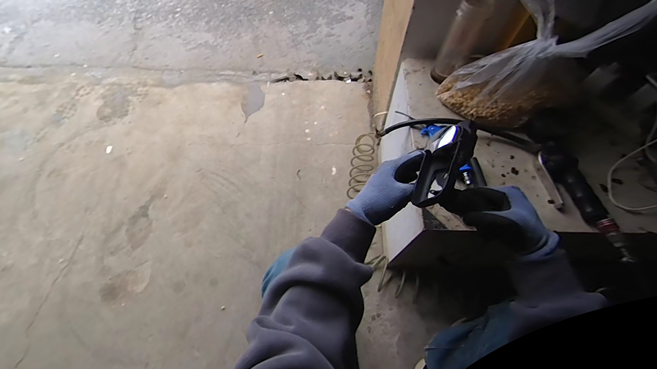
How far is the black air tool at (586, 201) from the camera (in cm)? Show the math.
Edge pixels: (543, 142), (635, 262)
Real span across the view ≈ 27.5 cm
Apparent span = sqrt((635 - 543)^2 + (262 - 142)^2) = 151 px
Focal length ≈ 280 px
Distance from the camera = focal length * real span / apparent span = 280 * 27.5 / 151 = 51.0 cm
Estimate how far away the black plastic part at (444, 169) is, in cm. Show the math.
Edge pixels: (467, 120), (417, 207)
Real span across the view ≈ 13.9 cm
Apparent span = sqrt((467 - 417)^2 + (207 - 120)^2) = 100 px
Distance from the camera = focal length * real span / apparent span = 280 * 13.9 / 100 = 38.9 cm
